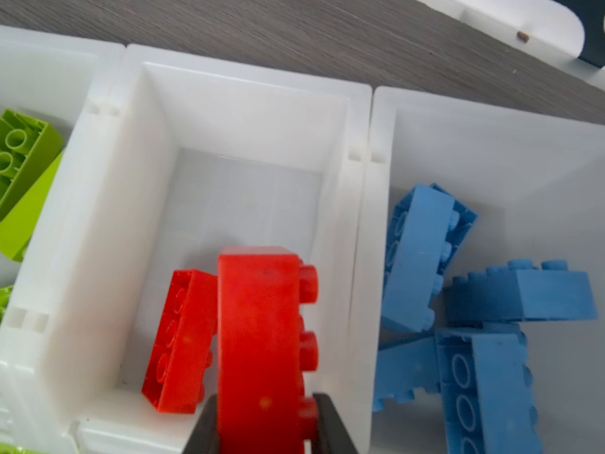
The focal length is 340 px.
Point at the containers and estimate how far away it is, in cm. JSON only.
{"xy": [122, 54], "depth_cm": 16.3}
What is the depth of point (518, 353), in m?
0.136
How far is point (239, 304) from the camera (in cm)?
7.9
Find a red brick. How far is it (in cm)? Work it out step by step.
Pixel: (259, 326)
Opposite edges: (218, 381), (303, 382)
Size in pixels = √((303 − 218)² + (382 − 381)²) = 85 px
Actual size ≈ 2.0 cm
Distance from the camera = focal length × actual size / size in pixels = 340 × 2.0 / 85 = 8.0 cm
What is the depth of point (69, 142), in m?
0.149
